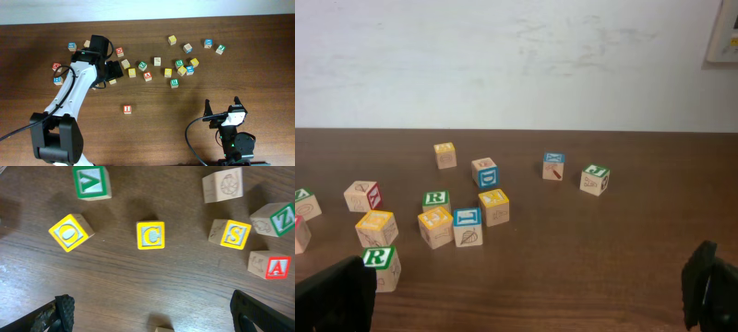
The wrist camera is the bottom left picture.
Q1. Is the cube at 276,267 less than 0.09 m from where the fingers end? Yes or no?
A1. no

